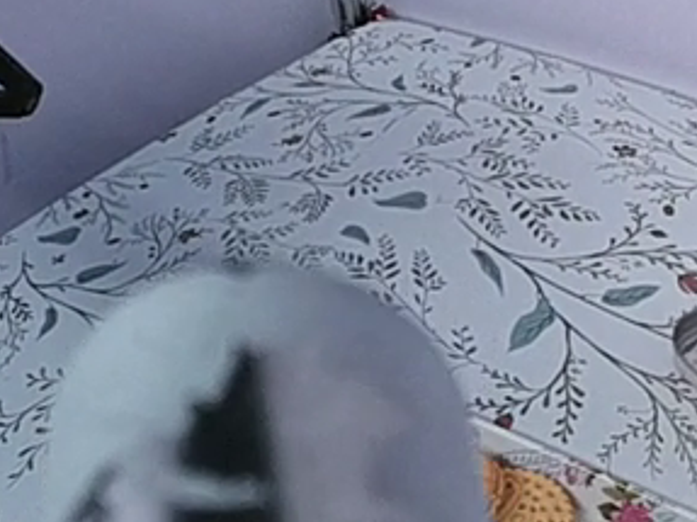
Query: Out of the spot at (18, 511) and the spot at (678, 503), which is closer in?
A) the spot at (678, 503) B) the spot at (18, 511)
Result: A
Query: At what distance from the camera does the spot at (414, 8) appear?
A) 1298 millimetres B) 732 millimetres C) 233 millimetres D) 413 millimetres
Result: B
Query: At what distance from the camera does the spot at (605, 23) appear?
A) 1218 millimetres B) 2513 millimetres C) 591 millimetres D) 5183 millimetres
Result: C
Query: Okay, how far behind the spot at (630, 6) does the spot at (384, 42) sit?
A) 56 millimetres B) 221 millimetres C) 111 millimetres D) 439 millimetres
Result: C
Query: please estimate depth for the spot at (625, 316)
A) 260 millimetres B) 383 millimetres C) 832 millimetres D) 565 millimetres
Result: B
